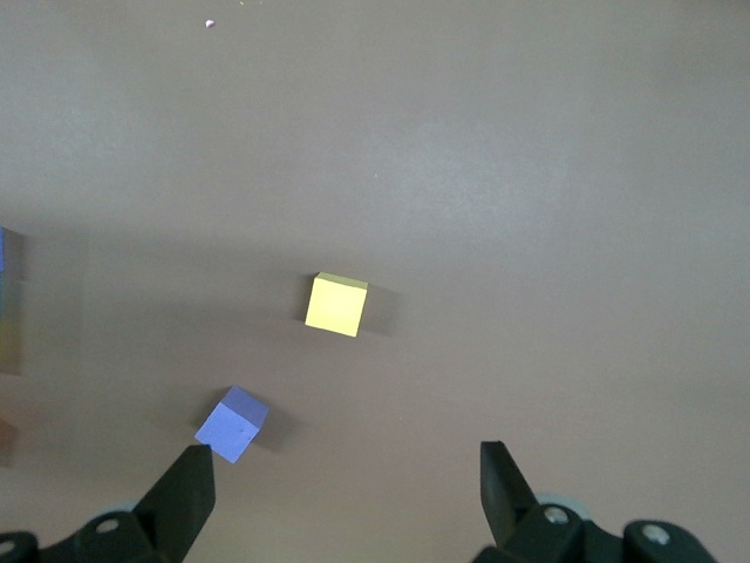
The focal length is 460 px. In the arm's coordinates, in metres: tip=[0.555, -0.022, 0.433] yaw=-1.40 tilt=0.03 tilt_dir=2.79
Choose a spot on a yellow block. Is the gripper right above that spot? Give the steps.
Yellow block: pixel (336, 302)
Spot straight below the gripper: (370, 282)
Offset right in the image ~ -0.039 m
Offset up in the image ~ -0.015 m
Image right, in the arm's axes = (cos(yaw), sin(yaw)) = (cos(-1.40), sin(-1.40)) = (0.170, -0.985)
Image up, in the arm's axes = (-sin(yaw), cos(yaw)) = (0.985, 0.170)
Move = offset right * image right + offset up * image up = -0.039 * (0.170, -0.985) + (-0.015) * (0.985, 0.170) = (-0.021, 0.036) m
Goal = tip + move = (0.555, -0.022) + (-0.021, 0.036) = (0.534, 0.014) m
Length of the move = sqrt((-0.021)**2 + 0.036**2) = 0.042 m
Lined up (within 0.02 m)? 0.042 >= 0.02, so no
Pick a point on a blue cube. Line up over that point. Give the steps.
Blue cube: pixel (232, 425)
Spot straight below the gripper: (370, 282)
Offset right in the image ~ -0.173 m
Offset up in the image ~ -0.169 m
Image right, in the arm's axes = (cos(yaw), sin(yaw)) = (cos(-1.40), sin(-1.40)) = (0.170, -0.985)
Image up, in the arm's axes = (-sin(yaw), cos(yaw)) = (0.985, 0.170)
Move = offset right * image right + offset up * image up = -0.173 * (0.170, -0.985) + (-0.169) * (0.985, 0.170) = (-0.196, 0.142) m
Goal = tip + move = (0.555, -0.022) + (-0.196, 0.142) = (0.359, 0.120) m
Length of the move = sqrt((-0.196)**2 + 0.142**2) = 0.242 m
Lined up before the move (within 0.02 m)? 0.242 >= 0.02, so no
